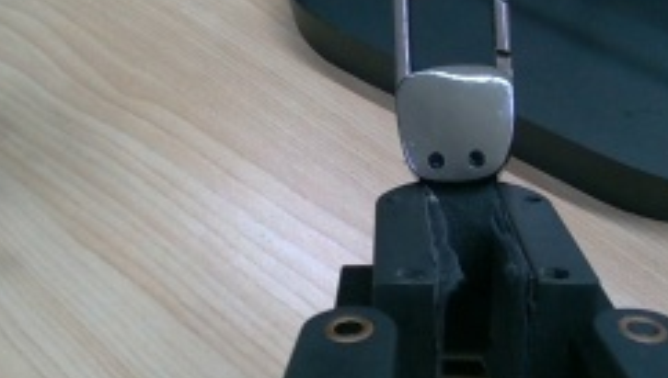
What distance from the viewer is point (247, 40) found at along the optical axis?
337 mm

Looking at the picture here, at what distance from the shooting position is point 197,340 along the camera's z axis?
0.802ft

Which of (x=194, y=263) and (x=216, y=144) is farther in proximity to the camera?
(x=216, y=144)

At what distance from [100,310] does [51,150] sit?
9.8cm

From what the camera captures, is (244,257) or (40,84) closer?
(244,257)

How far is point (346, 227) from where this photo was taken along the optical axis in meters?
0.26

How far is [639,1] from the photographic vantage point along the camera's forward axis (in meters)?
0.31

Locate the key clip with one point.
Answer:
(454, 75)

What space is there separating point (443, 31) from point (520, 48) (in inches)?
1.66

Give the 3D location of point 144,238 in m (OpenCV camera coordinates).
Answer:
(-0.082, 0.022, 0.276)

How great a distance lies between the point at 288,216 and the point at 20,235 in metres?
0.12

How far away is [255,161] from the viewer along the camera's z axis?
0.951 ft

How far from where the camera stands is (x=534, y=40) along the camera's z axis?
304 mm

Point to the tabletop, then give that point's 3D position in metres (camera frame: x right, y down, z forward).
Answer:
(100, 186), at (-0.108, -0.001, 0.296)

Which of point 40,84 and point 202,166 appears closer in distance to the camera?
point 202,166

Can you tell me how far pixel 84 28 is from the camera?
0.36 metres

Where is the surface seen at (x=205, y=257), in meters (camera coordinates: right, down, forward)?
(-0.054, 0.030, 0.265)

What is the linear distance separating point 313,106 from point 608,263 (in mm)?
158

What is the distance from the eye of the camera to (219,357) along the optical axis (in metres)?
0.24
